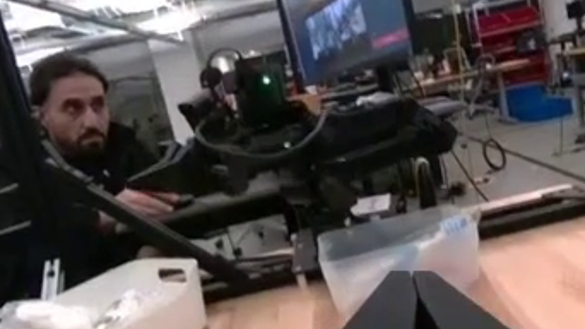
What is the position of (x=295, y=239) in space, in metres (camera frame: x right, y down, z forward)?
(0.007, 0.115, 0.849)

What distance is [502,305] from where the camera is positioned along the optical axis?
0.547 metres

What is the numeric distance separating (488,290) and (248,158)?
12.22 inches

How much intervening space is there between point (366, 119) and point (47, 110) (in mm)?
1058

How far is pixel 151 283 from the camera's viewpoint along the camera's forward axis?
75.4 cm

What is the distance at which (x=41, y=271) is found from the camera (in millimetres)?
791

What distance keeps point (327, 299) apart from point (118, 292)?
275mm

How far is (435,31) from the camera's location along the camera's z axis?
17.721ft

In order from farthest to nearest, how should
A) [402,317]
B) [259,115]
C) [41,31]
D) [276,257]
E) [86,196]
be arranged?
[41,31], [276,257], [86,196], [259,115], [402,317]

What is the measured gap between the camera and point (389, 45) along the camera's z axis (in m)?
1.095

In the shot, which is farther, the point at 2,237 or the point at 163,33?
the point at 163,33

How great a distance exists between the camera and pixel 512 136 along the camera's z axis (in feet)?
18.664

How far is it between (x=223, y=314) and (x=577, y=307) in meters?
0.431

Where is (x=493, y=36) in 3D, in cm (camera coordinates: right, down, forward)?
(206.0, -130.1, 551.3)

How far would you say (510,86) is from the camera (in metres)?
5.739

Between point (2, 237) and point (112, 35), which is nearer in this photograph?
point (2, 237)

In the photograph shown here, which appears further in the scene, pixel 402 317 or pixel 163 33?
pixel 163 33

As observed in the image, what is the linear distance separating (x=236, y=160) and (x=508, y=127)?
5.863 m

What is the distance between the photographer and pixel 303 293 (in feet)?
2.385

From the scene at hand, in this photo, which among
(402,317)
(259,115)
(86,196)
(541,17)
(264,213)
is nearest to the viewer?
(402,317)

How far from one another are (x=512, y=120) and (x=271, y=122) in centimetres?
570.6

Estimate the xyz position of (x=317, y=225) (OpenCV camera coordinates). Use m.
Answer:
(0.037, 0.085, 0.771)

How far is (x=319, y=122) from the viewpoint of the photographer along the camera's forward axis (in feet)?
2.410
